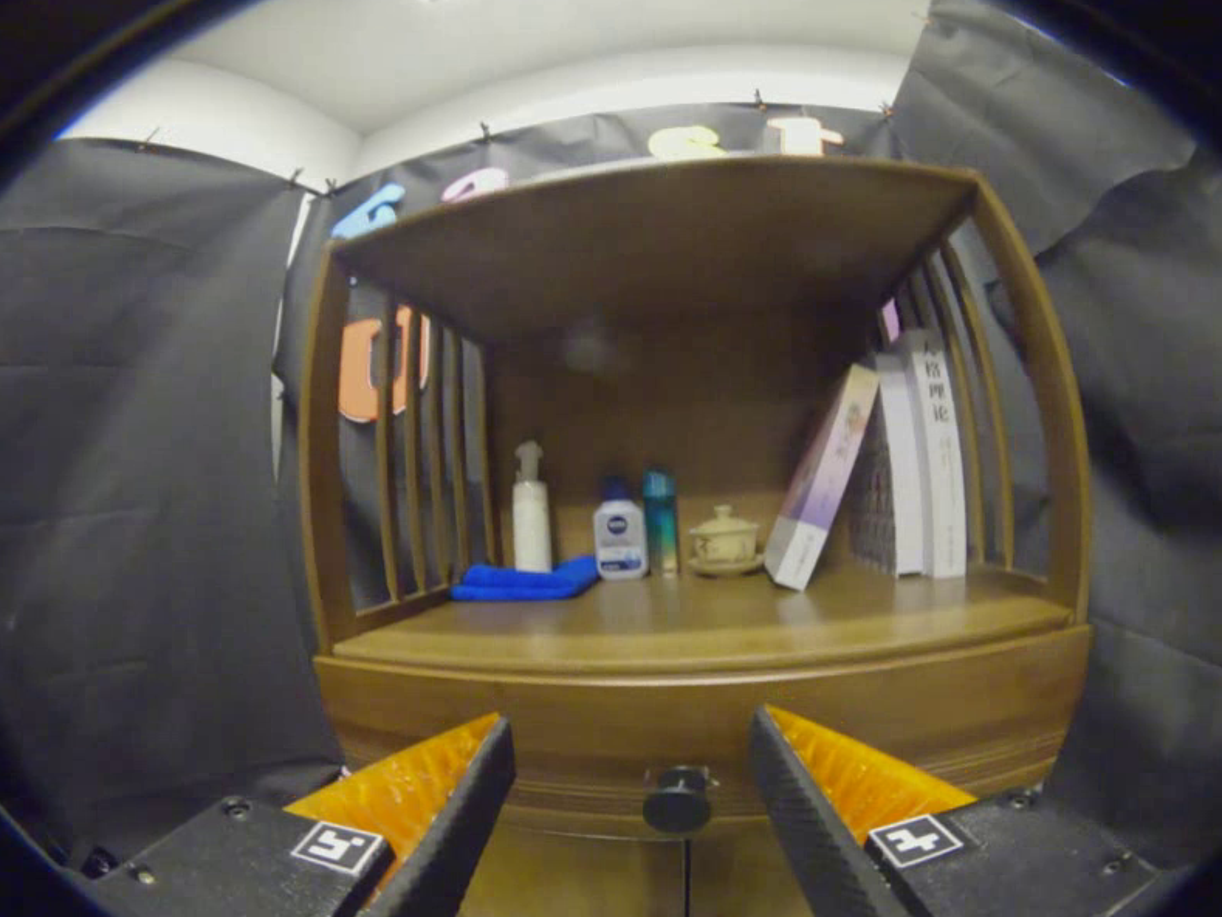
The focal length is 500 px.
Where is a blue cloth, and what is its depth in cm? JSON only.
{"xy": [497, 584], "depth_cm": 51.0}
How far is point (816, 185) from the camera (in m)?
0.292
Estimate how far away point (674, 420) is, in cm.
61.5
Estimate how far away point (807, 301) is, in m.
0.539
